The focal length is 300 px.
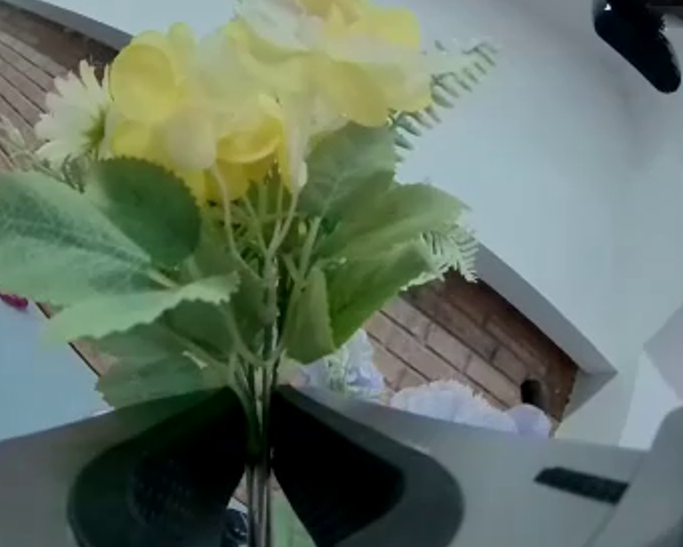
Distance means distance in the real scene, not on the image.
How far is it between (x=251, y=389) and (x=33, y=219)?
3.39 inches

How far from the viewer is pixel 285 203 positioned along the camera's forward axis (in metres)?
0.10

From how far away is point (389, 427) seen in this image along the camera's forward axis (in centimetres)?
7.8

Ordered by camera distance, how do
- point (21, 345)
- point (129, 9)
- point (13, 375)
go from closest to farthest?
point (13, 375)
point (21, 345)
point (129, 9)

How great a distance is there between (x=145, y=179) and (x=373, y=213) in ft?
0.25

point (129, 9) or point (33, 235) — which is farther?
point (129, 9)

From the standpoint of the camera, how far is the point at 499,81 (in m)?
0.84

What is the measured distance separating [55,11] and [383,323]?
1553mm

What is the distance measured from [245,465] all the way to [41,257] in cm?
9.9

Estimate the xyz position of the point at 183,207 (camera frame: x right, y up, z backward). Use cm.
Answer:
(-4.6, 2.0, -7.9)

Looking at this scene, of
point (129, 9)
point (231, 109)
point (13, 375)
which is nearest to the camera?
point (231, 109)

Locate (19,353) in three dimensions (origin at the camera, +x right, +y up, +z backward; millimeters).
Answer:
(-465, -140, -284)

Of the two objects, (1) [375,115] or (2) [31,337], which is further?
(2) [31,337]

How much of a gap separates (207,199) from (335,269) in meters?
0.05

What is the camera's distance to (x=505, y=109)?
79.5 cm

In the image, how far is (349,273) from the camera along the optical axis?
0.11 meters

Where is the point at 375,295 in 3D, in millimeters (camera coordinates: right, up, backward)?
(12, -8, -108)

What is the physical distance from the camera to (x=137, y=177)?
0.07 m

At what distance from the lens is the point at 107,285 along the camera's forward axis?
68 mm

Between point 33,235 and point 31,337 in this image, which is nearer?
point 33,235

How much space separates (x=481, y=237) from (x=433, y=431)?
0.62 m

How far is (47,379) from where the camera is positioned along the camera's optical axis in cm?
30.8

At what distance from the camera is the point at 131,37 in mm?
554
